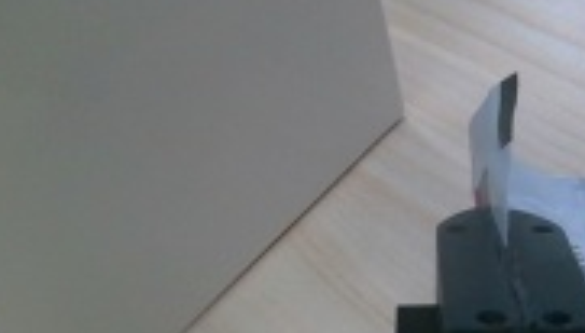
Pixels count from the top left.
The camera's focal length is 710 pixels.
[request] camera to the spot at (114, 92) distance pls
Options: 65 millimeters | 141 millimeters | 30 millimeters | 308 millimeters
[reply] 141 millimeters
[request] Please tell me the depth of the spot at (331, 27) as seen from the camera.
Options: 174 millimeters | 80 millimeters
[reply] 174 millimeters
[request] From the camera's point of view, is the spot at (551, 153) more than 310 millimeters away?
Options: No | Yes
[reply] No
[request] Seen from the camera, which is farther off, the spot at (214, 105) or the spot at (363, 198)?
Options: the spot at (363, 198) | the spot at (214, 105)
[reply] the spot at (363, 198)
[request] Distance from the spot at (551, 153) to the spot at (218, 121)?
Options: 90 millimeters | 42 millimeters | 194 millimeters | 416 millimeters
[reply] 90 millimeters
